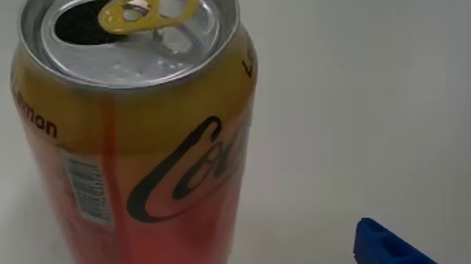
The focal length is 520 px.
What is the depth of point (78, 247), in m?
0.169
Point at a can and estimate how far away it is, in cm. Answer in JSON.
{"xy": [137, 137], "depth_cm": 11.7}
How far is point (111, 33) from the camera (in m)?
0.127
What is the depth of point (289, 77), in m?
0.286
